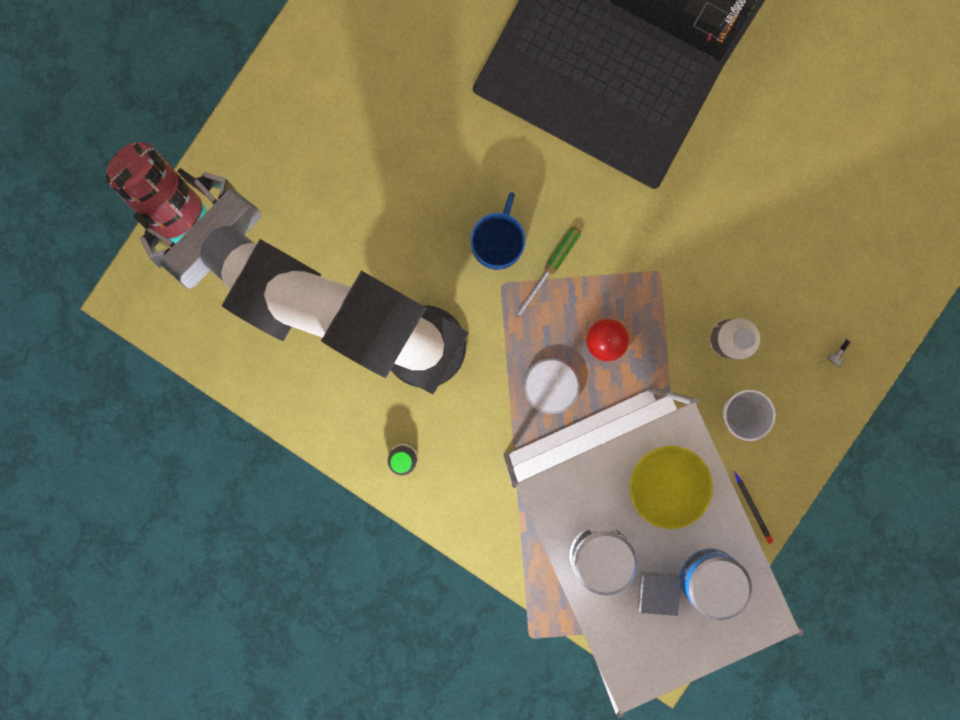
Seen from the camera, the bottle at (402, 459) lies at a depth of 3.06 meters.
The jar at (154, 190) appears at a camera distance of 2.95 meters.
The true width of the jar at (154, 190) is 0.08 meters.
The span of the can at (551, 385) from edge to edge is 0.08 meters.
